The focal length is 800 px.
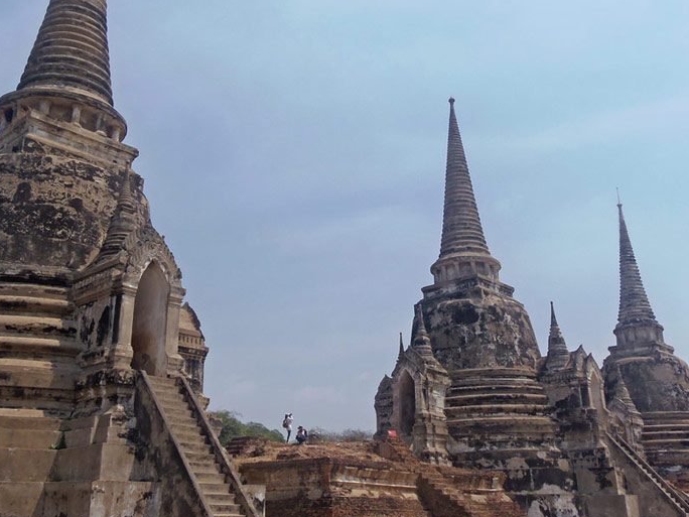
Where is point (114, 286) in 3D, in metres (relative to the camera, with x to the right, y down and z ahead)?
(-4.74, 0.58, 16.33)

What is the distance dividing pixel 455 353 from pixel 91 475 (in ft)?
66.8

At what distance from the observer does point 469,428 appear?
30210mm

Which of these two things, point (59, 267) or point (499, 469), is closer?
point (59, 267)

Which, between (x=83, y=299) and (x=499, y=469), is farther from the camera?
(x=499, y=469)

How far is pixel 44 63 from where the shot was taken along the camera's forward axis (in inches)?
862

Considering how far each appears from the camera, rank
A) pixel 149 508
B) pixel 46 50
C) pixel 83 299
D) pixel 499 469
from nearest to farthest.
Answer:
pixel 149 508 < pixel 83 299 < pixel 46 50 < pixel 499 469

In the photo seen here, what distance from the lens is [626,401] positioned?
38995 millimetres

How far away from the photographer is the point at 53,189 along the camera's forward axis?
62.0 ft

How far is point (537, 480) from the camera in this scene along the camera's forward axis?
28871 mm

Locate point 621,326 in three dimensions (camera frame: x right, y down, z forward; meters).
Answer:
(15.38, 3.73, 45.26)

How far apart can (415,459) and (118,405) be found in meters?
10.6

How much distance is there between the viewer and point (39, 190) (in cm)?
1874

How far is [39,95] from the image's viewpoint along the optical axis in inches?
820

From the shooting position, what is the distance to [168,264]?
17801mm

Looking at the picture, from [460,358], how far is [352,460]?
13.7m

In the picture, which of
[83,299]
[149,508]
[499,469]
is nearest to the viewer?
[149,508]

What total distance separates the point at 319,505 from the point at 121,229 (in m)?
7.62

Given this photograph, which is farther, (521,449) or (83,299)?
(521,449)

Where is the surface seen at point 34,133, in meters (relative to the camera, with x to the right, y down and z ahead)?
(-7.83, -3.15, 19.80)

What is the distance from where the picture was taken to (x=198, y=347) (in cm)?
2510

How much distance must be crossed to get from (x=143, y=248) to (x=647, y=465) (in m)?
21.7

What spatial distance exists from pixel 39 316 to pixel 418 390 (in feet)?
52.7
